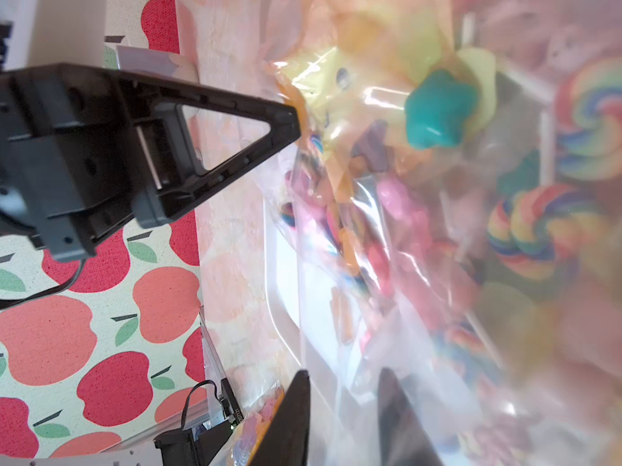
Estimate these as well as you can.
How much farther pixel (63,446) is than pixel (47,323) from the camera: 9.7 cm.
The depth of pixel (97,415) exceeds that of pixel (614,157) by 69.1 cm.
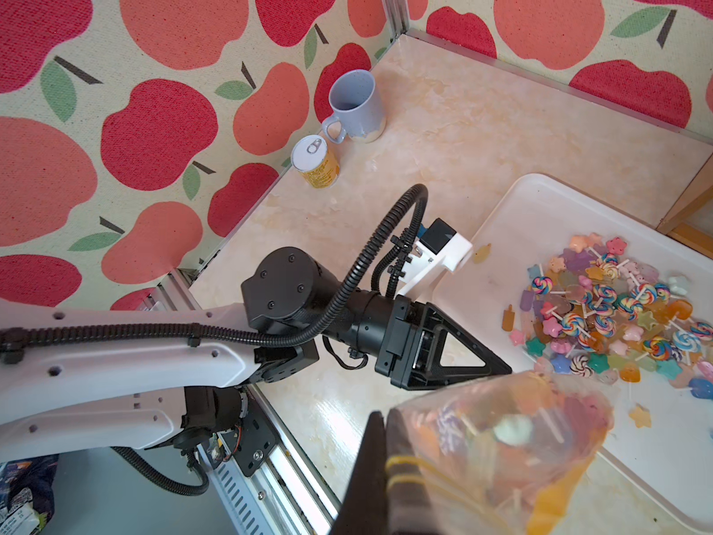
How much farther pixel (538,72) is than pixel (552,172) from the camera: 7.5 cm.
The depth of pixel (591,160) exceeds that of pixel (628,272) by 6.9 cm.
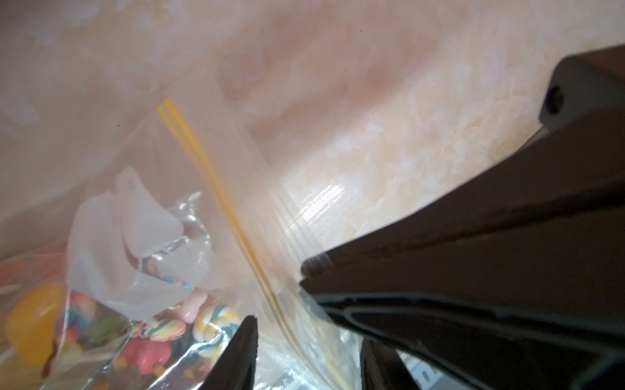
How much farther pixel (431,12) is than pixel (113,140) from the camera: 5.1 cm.
